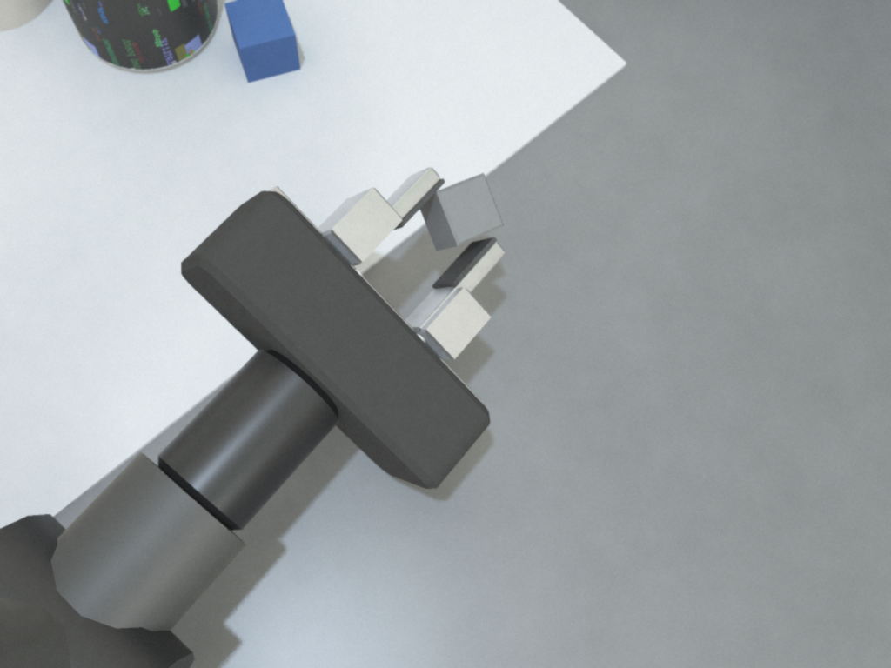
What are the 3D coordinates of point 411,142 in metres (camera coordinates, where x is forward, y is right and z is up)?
(0.467, -0.018, 0.100)

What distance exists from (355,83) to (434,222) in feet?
0.488

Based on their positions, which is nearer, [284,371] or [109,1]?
[284,371]

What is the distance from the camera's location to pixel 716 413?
16.99 inches

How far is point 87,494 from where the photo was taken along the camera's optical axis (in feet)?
1.311

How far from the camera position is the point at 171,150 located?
456mm

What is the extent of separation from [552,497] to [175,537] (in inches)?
7.14

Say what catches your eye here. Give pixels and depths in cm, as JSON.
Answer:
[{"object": "cube", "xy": [461, 213], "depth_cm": 35.5}]

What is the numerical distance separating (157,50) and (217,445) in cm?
24.1

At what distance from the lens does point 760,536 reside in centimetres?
41.3

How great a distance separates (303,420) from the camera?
320 millimetres

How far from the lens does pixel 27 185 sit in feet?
1.458

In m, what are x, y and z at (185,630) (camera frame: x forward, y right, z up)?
(0.384, -0.111, -0.127)

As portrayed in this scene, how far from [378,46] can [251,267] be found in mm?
227

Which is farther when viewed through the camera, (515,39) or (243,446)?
(515,39)

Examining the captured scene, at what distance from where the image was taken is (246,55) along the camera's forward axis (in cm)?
45.1

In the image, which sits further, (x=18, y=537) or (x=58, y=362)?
(x=58, y=362)

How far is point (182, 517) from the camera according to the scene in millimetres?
298
